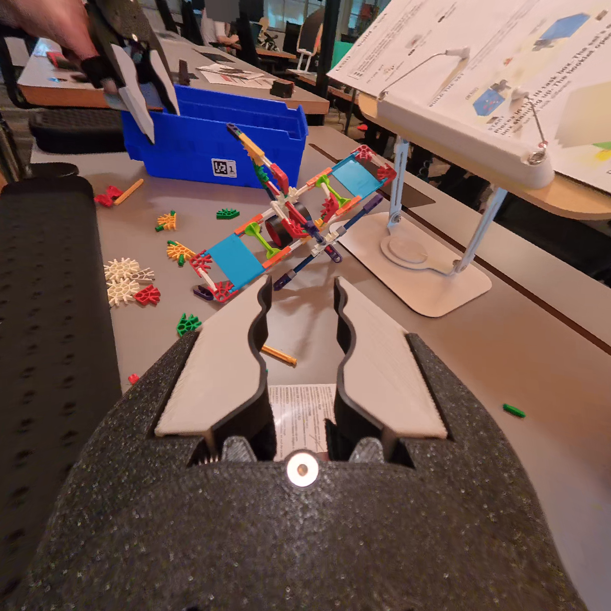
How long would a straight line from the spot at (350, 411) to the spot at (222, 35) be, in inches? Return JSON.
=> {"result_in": 186.1}
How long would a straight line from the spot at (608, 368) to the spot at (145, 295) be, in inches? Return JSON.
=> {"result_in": 21.1}
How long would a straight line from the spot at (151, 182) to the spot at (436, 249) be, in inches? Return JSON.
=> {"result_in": 19.6}
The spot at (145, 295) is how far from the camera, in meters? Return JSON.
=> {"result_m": 0.276}
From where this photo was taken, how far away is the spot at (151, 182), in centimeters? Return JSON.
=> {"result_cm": 44.8}
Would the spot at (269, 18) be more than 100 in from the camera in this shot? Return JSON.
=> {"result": true}
